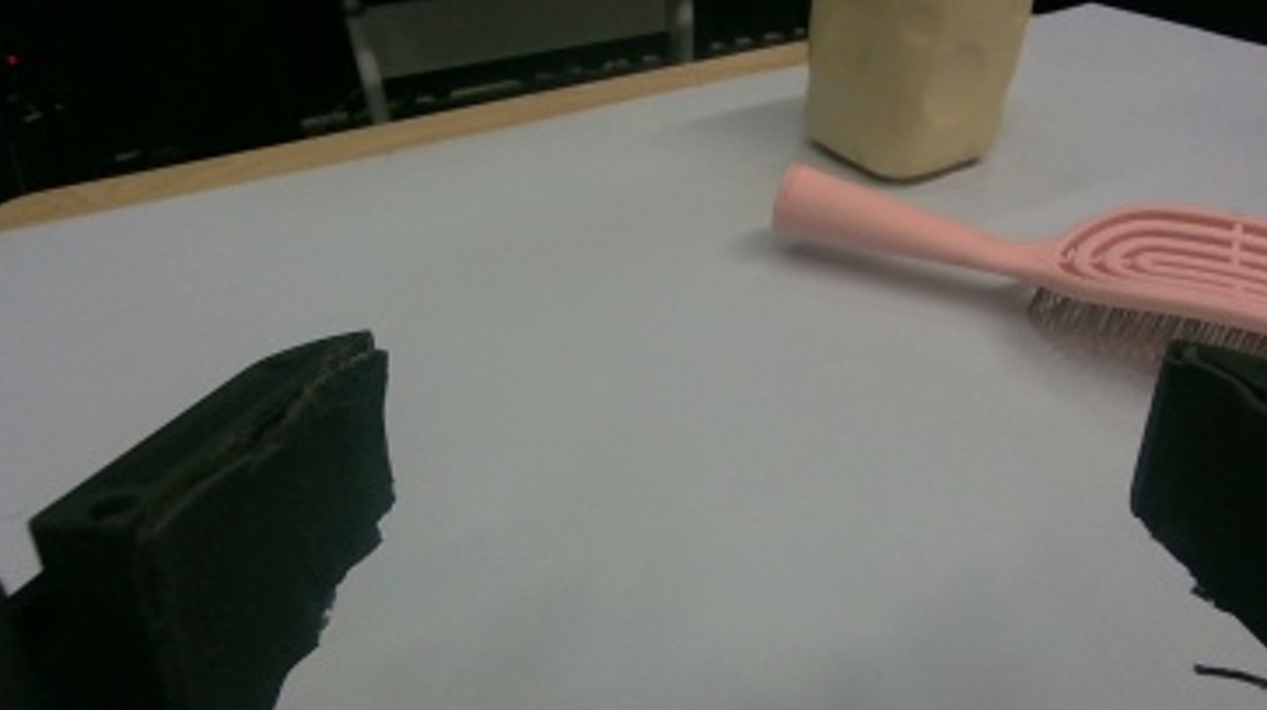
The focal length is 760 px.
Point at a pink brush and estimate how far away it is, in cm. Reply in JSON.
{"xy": [1167, 274], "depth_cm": 25.7}
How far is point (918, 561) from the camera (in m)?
0.204
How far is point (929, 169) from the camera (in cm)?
38.1
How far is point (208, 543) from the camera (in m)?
0.058
